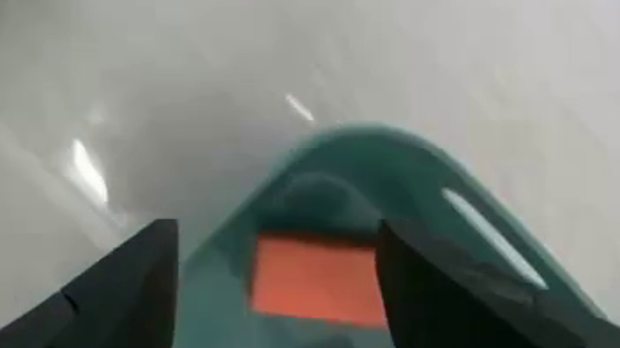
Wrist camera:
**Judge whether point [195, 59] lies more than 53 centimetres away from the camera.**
no

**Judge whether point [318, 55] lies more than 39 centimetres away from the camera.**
no

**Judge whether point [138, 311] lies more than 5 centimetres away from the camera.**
yes

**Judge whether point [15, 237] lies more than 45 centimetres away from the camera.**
no

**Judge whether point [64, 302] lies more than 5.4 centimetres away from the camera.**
yes

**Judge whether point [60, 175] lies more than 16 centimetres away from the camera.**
yes

